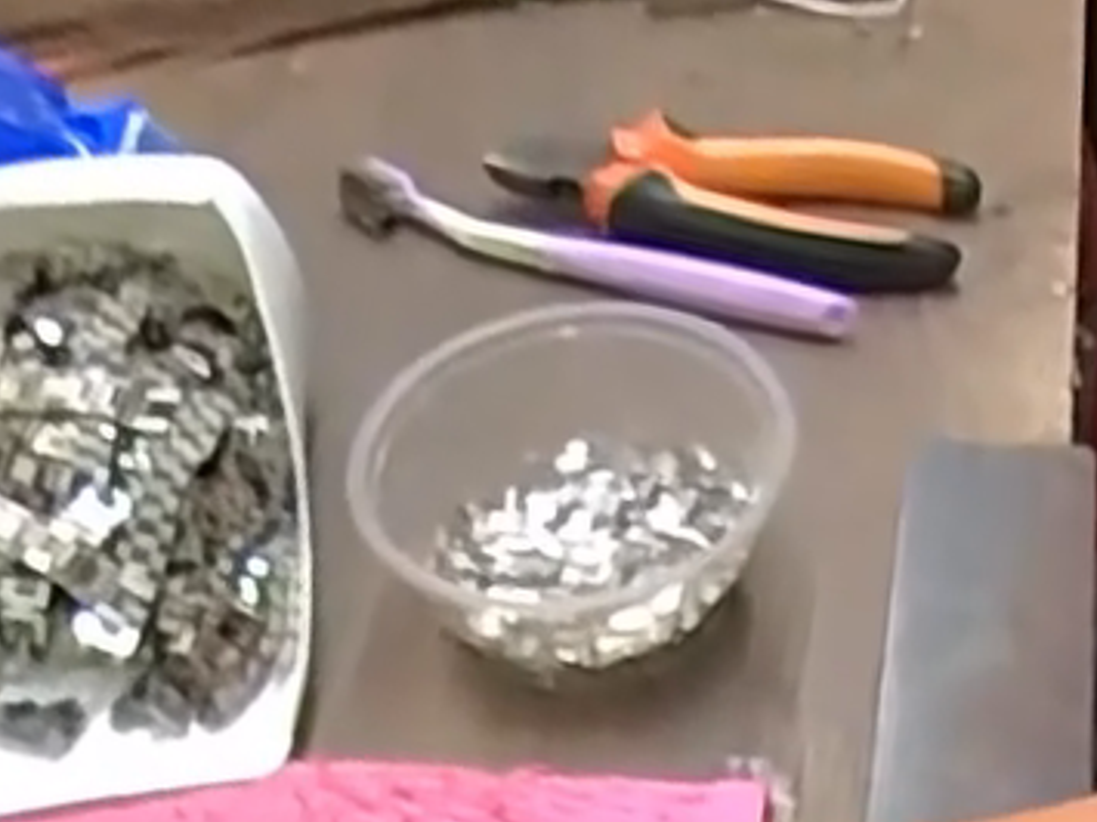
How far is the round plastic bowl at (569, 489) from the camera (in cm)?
49.3
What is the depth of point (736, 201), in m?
0.591
